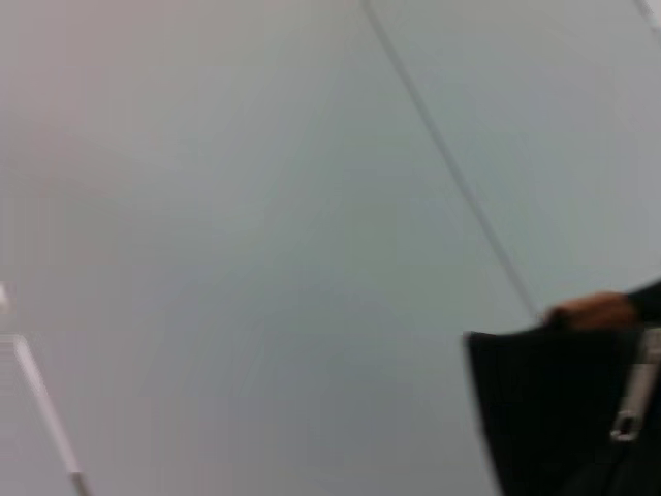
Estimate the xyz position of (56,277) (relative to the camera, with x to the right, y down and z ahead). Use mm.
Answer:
(-164, 16, 389)

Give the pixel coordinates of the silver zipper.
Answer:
[631,406]

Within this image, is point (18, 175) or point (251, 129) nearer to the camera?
point (18, 175)

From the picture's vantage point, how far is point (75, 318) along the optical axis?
1.265 feet

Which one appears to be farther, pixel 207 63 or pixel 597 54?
pixel 597 54

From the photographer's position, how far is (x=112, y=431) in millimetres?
373

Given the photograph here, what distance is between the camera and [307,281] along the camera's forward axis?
1.486 ft

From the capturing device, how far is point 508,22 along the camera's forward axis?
62.8 centimetres

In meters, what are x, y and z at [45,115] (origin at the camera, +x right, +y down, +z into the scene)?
(-0.184, -0.090, 0.420)

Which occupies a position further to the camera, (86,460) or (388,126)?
(388,126)

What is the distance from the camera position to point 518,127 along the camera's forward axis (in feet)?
1.92

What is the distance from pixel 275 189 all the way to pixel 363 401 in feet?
0.54

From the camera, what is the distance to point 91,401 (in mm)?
374

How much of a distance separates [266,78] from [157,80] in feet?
0.28

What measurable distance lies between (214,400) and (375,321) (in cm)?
13.1

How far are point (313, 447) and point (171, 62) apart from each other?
0.29m

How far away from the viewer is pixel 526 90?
0.61m

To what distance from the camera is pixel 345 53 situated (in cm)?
53.5
